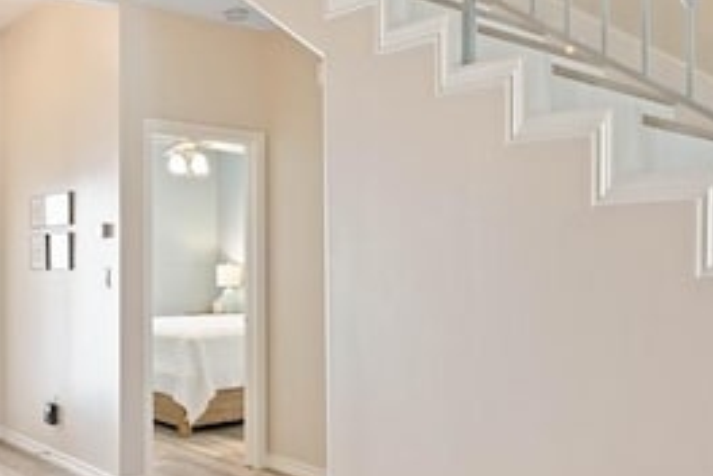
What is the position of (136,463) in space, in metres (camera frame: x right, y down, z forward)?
(-1.26, 1.29, 4.37)

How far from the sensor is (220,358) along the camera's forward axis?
5.98m

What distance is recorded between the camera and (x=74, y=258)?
4.78 m

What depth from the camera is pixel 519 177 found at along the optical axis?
2616 mm

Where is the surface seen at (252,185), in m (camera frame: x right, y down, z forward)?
(-0.69, -0.33, 5.10)

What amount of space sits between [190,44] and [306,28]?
1712mm

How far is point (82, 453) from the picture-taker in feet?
15.2

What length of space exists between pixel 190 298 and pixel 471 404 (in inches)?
263

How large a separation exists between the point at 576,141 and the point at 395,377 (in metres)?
1.03

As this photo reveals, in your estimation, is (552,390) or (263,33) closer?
(552,390)

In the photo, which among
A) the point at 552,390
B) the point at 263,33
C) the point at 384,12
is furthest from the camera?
the point at 263,33

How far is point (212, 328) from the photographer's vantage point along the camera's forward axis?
20.9 feet

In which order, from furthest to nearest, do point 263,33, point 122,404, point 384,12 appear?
point 263,33
point 122,404
point 384,12

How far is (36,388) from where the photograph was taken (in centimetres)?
512

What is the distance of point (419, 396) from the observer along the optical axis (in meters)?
2.87

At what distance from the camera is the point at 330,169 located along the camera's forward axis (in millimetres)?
3177

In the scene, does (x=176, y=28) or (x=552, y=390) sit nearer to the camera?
(x=552, y=390)

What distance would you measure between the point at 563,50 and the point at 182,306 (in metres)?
6.66

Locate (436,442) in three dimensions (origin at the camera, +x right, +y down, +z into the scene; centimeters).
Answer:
(25, 70, 282)

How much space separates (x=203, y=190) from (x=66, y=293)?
4.43 m

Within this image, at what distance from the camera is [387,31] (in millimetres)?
2972

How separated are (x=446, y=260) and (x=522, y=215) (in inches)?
12.4

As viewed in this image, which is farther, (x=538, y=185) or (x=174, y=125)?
(x=174, y=125)
